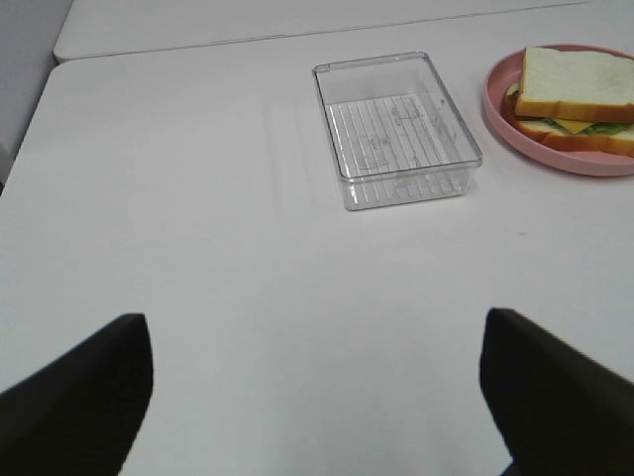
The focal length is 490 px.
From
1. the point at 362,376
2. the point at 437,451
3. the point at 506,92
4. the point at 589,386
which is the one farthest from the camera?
the point at 506,92

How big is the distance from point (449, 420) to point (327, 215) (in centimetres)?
20.9

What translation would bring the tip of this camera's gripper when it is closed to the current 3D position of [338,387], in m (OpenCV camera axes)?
(0.017, 0.094, 0.240)

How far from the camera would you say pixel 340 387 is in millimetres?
361

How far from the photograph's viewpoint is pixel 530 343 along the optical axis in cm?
9.8

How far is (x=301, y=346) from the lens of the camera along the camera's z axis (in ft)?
1.26

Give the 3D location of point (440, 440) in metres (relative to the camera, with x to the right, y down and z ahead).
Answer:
(0.085, 0.152, 0.334)

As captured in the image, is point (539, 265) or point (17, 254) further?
point (17, 254)

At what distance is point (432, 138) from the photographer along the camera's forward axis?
1.770 ft

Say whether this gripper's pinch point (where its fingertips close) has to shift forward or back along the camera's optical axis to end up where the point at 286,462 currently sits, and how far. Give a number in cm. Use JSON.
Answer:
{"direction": "forward", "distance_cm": 20.8}

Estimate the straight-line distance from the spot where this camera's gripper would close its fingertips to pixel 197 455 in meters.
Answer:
0.26

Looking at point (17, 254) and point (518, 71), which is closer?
point (17, 254)

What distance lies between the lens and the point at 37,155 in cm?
54.7

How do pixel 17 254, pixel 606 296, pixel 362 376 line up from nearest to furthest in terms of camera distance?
pixel 362 376
pixel 606 296
pixel 17 254

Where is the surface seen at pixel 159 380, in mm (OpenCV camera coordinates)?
(-117, 123, 371)

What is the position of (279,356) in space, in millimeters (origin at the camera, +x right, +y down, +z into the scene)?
(-27, 108, 378)

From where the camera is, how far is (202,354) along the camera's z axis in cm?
38.2

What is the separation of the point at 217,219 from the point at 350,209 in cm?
12.9

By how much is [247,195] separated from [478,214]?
227mm

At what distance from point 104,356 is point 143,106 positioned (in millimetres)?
554

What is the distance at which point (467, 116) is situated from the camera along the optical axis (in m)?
0.56

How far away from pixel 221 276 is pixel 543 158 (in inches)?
13.18

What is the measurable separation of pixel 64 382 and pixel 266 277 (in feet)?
1.13

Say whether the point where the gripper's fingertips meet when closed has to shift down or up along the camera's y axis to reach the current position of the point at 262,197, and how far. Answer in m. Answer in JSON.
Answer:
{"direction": "up", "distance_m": 0.050}

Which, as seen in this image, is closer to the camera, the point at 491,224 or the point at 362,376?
the point at 362,376

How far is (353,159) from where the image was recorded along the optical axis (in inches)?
20.59

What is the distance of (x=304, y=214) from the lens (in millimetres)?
474
